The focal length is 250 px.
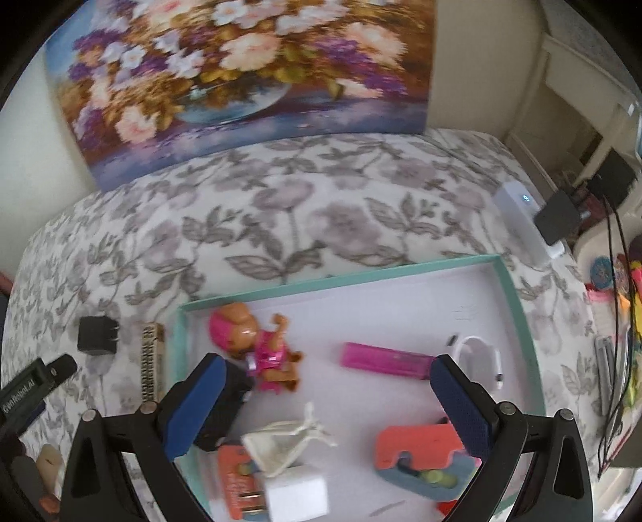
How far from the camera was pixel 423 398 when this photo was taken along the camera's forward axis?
170 mm

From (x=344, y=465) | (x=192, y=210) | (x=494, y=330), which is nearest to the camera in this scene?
(x=344, y=465)

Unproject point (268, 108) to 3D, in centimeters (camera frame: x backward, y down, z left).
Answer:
(-26.9, -23.7, 7.8)

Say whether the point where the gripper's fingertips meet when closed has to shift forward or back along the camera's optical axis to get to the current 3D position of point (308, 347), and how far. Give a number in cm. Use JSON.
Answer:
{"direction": "forward", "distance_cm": 6.1}

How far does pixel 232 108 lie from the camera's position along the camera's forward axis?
26.0cm

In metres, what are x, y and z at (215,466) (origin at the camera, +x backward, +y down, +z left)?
(-0.148, 0.153, 0.092)

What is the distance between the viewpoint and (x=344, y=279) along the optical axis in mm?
189

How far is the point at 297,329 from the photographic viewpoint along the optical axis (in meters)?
0.197

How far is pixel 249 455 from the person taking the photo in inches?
5.42

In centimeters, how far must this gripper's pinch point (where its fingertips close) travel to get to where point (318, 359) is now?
6.2

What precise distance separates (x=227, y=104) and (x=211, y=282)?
0.247 metres

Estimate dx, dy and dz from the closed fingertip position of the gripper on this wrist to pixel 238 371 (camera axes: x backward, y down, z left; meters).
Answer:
(-0.031, 0.027, 0.063)

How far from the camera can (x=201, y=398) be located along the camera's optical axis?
0.254ft

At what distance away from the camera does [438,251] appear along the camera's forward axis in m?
0.227

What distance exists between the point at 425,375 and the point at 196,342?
193 millimetres

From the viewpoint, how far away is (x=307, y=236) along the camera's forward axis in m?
0.237

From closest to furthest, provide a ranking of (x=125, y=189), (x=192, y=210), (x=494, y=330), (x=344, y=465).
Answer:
1. (x=344, y=465)
2. (x=494, y=330)
3. (x=192, y=210)
4. (x=125, y=189)

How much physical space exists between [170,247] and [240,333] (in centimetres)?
15.9

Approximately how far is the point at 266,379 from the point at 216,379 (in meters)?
0.076

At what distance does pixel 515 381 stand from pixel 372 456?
148 millimetres

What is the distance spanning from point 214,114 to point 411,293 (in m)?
0.340

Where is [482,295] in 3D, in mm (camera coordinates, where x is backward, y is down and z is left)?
(-203, 12, -152)

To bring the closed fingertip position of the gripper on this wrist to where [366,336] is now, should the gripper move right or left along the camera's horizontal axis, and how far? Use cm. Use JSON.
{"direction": "right", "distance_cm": 3.2}

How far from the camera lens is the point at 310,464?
151 mm

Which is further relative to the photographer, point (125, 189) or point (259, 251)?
point (125, 189)
